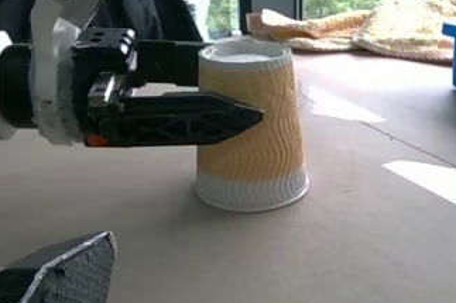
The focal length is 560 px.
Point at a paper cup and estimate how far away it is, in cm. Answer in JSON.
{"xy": [250, 172], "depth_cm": 29.5}
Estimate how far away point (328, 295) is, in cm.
24.3
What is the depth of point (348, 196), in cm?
32.4
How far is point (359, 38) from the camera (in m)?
0.624
